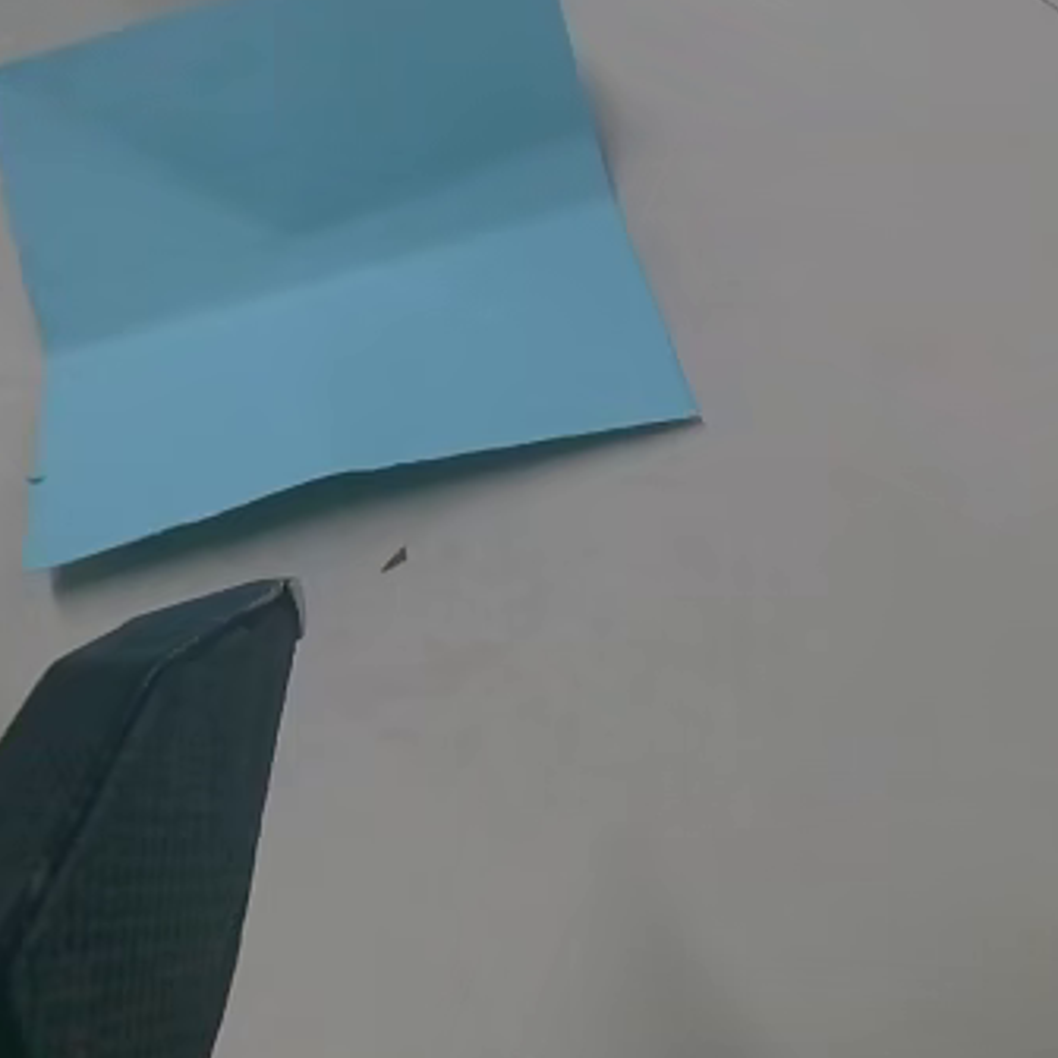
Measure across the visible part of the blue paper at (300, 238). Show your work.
True size ≈ 12.3 cm
Opposite edges: (33, 301), (604, 168)
Size in pixels = √((604 − 33)² + (301 − 168)²) = 586 px
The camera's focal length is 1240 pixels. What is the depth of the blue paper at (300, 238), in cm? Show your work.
Distance from the camera = focal length × true size ÷ size in pixels = 1240 × 12.3 ÷ 586 = 26.0 cm
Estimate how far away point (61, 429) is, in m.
0.242
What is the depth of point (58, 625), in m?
0.220
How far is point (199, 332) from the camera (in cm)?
25.5
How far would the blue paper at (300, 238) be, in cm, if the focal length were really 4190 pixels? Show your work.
Distance from the camera = focal length × true size ÷ size in pixels = 4190 × 12.3 ÷ 586 = 87.9 cm
